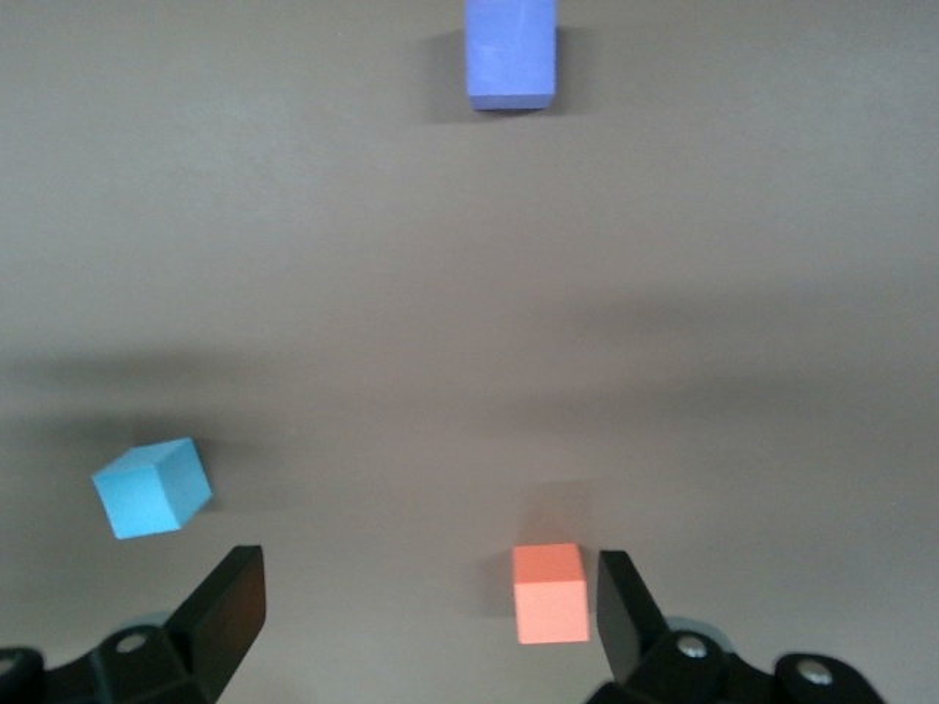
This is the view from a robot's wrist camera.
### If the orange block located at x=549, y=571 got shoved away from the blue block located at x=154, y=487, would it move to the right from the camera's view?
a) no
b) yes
b)

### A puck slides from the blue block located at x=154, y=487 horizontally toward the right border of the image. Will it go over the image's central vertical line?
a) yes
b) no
a)

